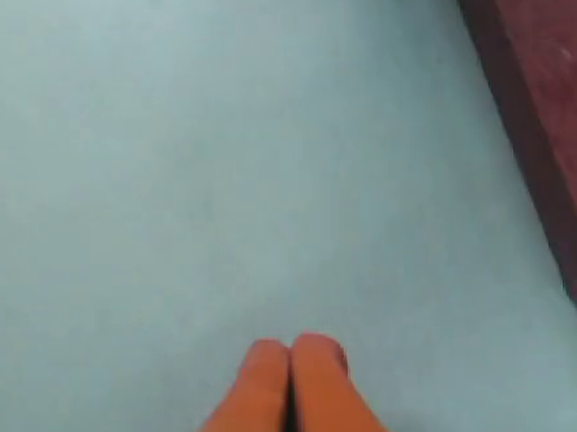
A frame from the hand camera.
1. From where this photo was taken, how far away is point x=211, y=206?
238 mm
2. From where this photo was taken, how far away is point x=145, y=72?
244 mm
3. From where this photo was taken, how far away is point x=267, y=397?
92 mm
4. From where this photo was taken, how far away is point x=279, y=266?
234 mm
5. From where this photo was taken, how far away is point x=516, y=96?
197 mm
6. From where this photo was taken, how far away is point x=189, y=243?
239 mm
